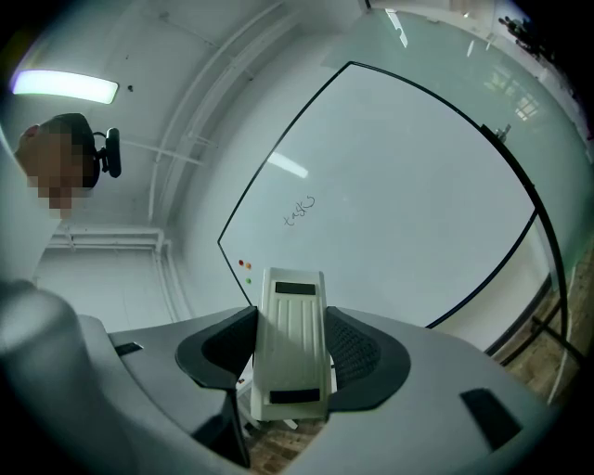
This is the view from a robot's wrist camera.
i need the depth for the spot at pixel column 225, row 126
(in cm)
138.0 centimetres
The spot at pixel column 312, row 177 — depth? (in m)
0.480 metres
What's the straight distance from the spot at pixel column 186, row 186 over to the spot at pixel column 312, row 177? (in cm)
236.3 centimetres
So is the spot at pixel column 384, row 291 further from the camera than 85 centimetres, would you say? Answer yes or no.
no
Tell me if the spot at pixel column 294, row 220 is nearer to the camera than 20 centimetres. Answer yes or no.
no
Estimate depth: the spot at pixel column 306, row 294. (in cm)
9.8 centimetres
